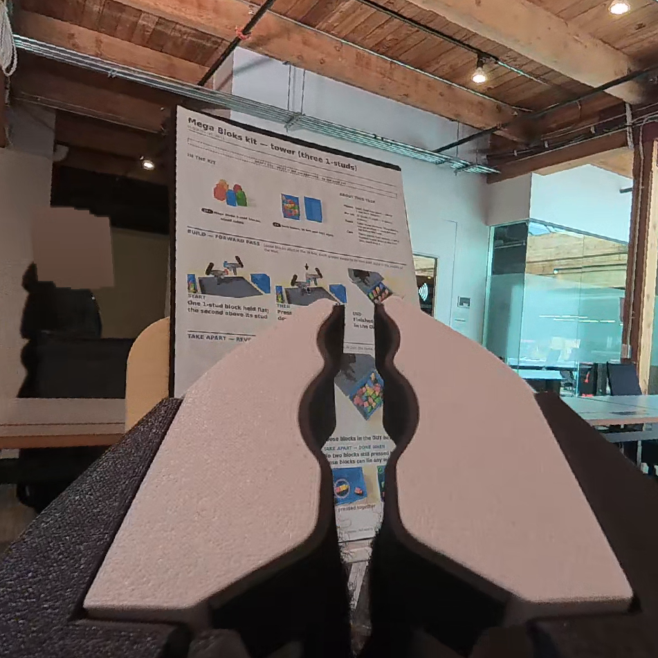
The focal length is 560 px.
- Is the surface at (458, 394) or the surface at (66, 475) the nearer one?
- The surface at (458, 394).
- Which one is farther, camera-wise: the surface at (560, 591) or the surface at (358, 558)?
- The surface at (358, 558).
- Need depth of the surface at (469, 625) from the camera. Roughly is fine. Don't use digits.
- Seven centimetres.
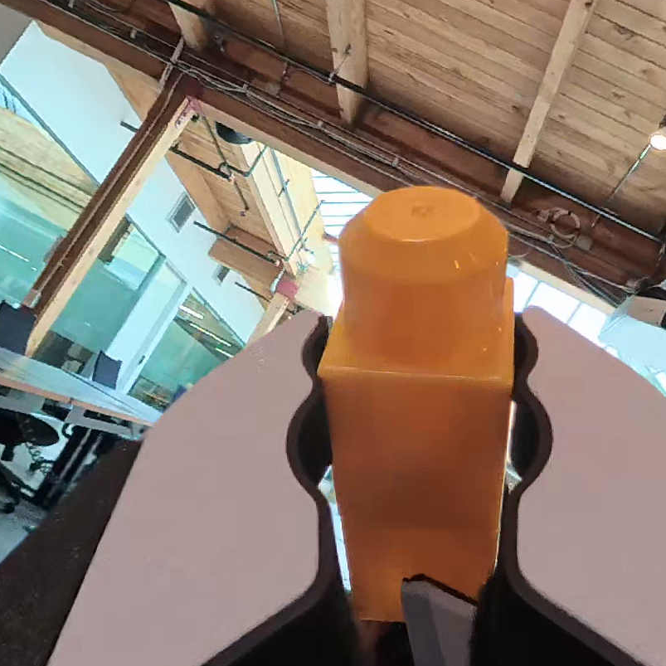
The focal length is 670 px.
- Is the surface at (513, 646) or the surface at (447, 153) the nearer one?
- The surface at (513, 646).
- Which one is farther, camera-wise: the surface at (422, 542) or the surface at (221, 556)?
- The surface at (422, 542).
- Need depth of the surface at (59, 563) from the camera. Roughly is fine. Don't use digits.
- Eight centimetres.
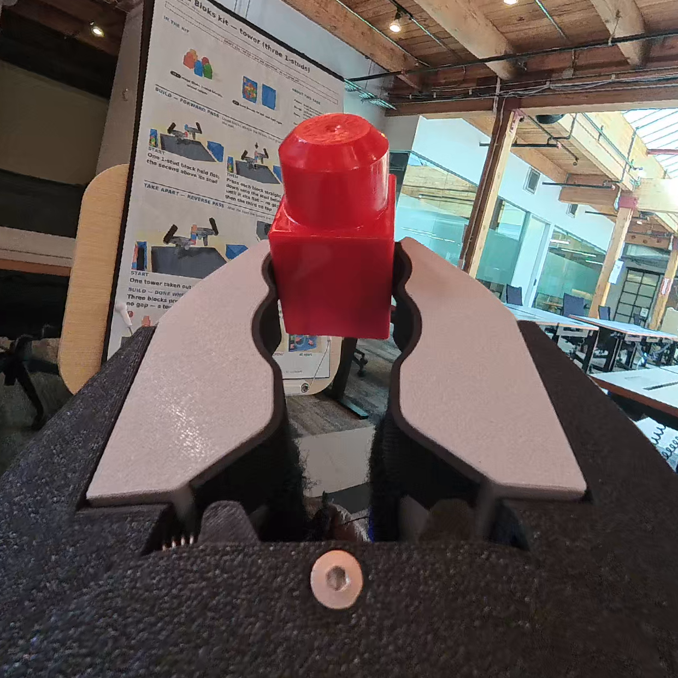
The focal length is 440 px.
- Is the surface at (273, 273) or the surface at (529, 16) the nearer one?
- The surface at (273, 273).
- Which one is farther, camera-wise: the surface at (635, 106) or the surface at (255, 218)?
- The surface at (635, 106).
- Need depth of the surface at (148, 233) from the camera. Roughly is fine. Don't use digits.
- Forty-three centimetres.
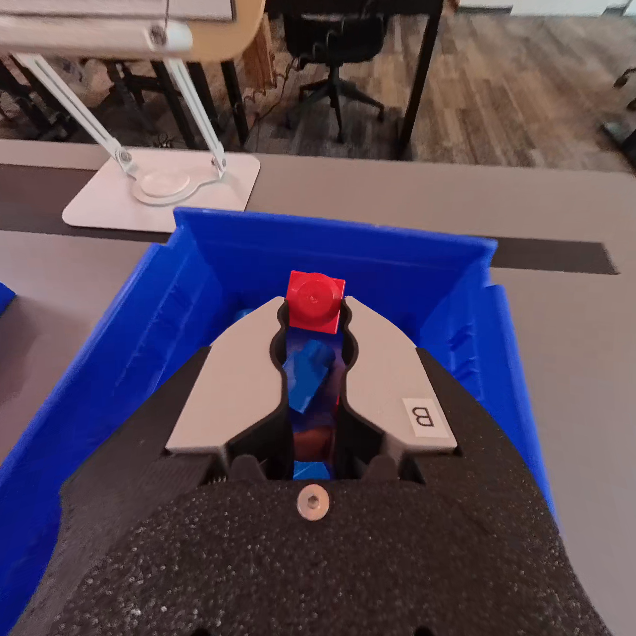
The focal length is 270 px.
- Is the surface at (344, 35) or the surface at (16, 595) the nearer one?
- The surface at (16, 595).
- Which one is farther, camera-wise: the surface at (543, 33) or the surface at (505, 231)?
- The surface at (543, 33).
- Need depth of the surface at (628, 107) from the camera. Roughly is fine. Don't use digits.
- One hundred eighty-one centimetres.
